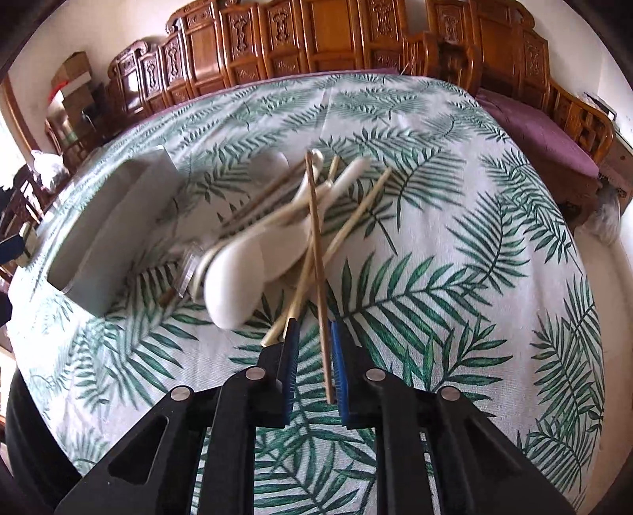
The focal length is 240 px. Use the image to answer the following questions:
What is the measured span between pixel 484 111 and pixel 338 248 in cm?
42.6

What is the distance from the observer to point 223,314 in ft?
0.463

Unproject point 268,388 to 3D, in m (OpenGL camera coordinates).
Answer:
(-0.016, -0.040, -0.074)

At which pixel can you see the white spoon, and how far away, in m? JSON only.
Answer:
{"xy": [245, 273], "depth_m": 0.144}

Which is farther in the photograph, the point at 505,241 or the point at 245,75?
the point at 245,75

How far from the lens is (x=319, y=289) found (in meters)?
0.154

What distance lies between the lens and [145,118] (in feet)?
3.772

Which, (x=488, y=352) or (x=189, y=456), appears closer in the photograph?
(x=189, y=456)

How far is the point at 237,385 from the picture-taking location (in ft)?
0.229

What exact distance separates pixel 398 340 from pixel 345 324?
0.033 meters

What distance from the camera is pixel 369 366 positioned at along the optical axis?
83 mm

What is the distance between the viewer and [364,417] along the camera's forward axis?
6.4 centimetres

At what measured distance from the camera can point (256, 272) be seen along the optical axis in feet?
0.478

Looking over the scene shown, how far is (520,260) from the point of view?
0.480 feet

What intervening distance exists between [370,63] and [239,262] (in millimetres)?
1178

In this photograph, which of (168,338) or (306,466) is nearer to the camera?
(306,466)

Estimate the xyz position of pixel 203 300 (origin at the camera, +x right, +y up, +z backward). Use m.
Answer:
(-0.083, -0.025, -0.167)

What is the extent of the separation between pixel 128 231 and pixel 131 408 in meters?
0.167
